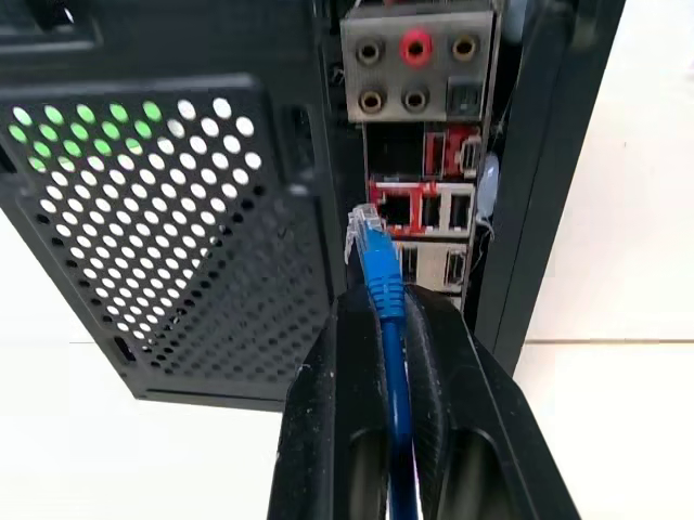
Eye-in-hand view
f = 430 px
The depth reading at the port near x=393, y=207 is 0.134 metres.
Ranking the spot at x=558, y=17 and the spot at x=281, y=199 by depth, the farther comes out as the spot at x=281, y=199.
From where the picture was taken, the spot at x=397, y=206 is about 0.134 metres away.
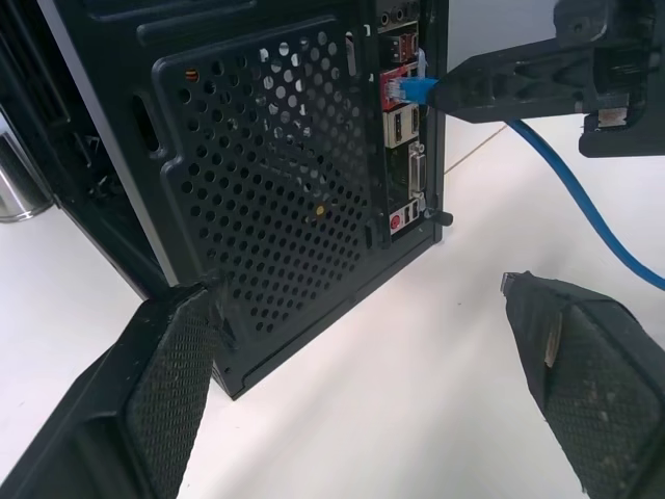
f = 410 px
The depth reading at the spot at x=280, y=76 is 0.167 metres.
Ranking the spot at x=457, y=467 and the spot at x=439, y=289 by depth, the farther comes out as the spot at x=439, y=289.
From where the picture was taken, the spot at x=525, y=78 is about 0.150 metres away.
